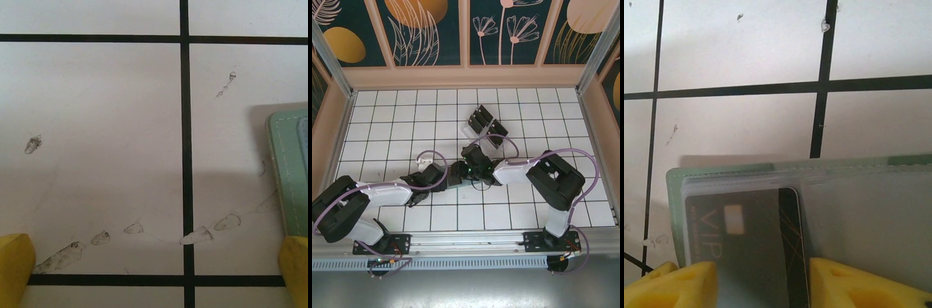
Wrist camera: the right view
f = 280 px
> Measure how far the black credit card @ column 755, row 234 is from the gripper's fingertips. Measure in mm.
16 mm
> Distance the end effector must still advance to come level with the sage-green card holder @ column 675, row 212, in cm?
4.8 cm
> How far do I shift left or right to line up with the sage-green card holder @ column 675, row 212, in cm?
Left 4.2 cm
